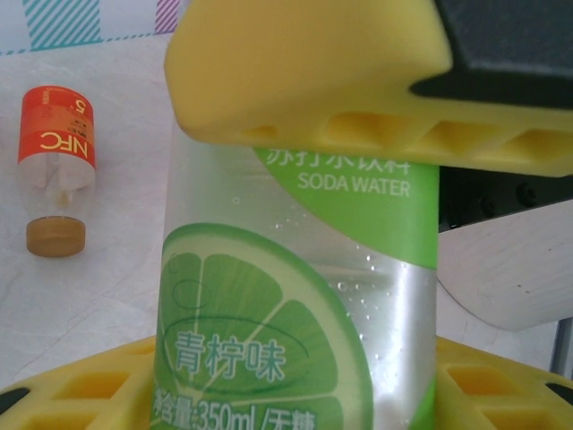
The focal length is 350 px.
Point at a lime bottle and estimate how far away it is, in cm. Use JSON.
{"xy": [295, 296], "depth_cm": 5.5}
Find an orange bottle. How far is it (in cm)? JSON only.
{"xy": [55, 152], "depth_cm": 28.4}
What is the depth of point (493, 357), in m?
0.072
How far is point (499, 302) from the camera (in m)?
0.406
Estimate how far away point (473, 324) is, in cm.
43.0
